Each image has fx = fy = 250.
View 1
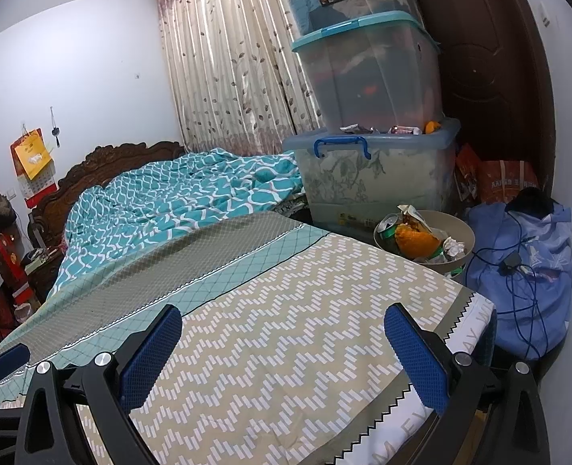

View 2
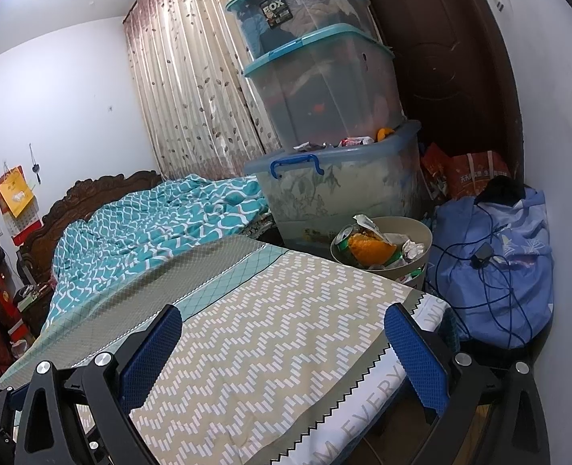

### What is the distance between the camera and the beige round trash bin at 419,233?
473mm.

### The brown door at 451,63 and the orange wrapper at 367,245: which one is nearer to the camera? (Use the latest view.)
The orange wrapper.

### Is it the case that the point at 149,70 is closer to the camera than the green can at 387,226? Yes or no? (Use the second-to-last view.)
No.

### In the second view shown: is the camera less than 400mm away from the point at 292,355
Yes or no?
Yes.

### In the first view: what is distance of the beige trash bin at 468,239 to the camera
392mm.

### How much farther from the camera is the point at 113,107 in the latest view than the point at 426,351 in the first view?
1825mm.

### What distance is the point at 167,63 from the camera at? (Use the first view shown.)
1990mm.

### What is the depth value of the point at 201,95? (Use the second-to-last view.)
1865mm.

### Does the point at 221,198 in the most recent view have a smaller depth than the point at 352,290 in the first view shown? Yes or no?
No.

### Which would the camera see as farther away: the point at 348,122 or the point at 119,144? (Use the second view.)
The point at 119,144.

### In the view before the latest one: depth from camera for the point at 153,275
496mm.

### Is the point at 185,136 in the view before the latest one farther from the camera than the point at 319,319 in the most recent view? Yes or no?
Yes.

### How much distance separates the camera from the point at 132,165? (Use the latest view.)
2171mm.

